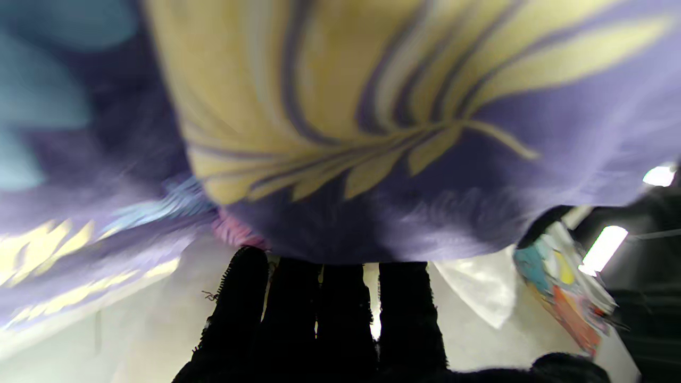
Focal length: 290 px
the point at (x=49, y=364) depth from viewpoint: 46 centimetres
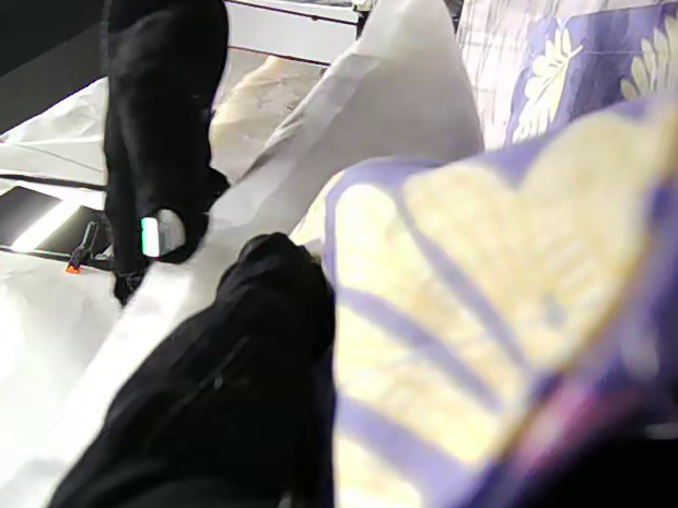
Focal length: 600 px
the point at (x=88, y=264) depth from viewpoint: 106 centimetres
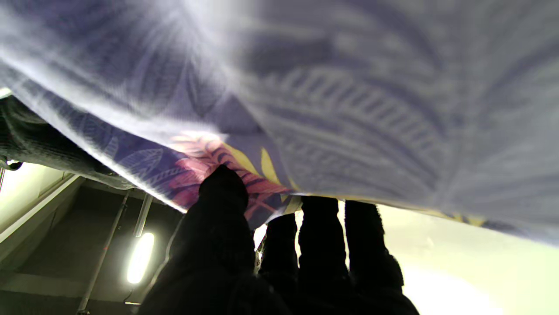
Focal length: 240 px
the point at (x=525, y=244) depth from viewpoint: 43 centimetres
